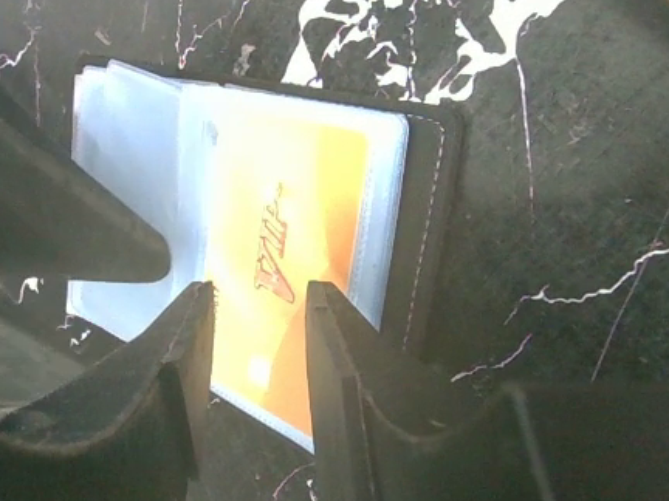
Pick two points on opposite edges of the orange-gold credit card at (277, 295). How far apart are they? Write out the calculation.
True span ≈ 8.6 cm
Edge pixels: (266, 412), (294, 120)
Apparent span = √((294 - 266)² + (412 - 120)²) = 293 px
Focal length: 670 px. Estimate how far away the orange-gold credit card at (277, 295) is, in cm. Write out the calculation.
Depth = focal length × true span / apparent span = 670 × 8.6 / 293 = 19.7 cm
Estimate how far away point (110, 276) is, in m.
0.21
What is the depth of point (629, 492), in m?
0.03
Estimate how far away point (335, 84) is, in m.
0.18
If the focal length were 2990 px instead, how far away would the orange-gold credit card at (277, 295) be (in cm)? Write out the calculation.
Depth = focal length × true span / apparent span = 2990 × 8.6 / 293 = 87.8 cm
